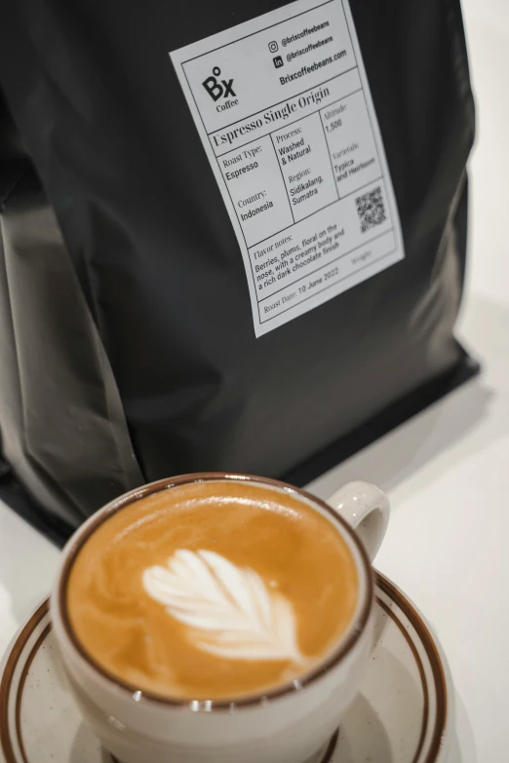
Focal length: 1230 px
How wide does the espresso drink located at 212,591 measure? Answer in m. 0.082 metres
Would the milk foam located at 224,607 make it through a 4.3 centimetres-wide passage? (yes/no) yes
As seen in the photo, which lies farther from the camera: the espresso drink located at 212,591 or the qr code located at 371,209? the qr code
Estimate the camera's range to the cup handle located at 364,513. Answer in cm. 37.9 centimetres
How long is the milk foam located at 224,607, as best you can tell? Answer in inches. 2.0 inches
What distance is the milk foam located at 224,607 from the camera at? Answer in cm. 34.8 centimetres
